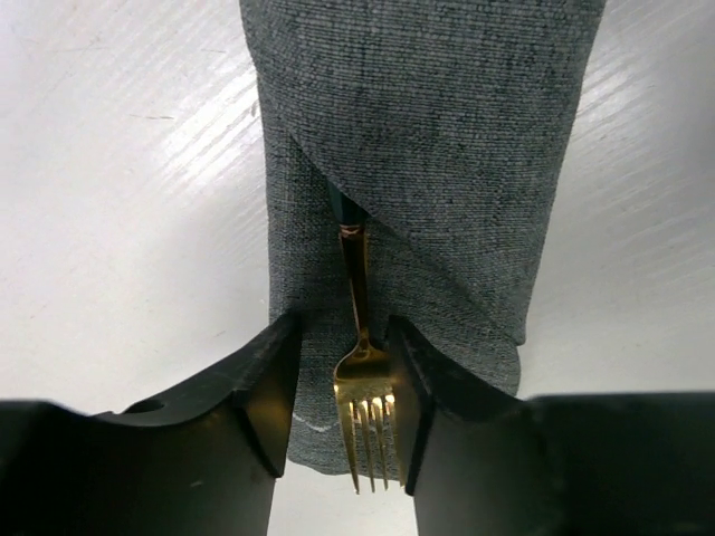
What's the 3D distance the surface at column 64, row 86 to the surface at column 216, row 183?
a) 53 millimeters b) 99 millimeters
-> a
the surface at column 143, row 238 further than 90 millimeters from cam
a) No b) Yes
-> b
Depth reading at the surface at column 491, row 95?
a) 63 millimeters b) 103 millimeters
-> b
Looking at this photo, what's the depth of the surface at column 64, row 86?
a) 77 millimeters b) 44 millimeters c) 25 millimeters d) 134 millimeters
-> d
